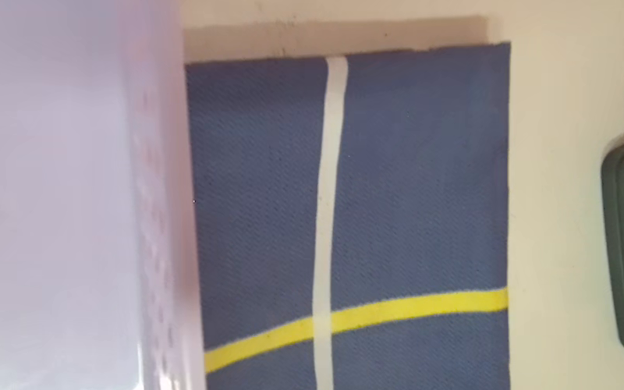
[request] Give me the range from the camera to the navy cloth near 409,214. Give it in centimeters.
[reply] Roughly 22.3 cm from the viewpoint.
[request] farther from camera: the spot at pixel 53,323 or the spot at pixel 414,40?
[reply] The spot at pixel 414,40, it's more distant.
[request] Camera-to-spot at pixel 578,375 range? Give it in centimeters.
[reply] 30.0 cm from the camera.
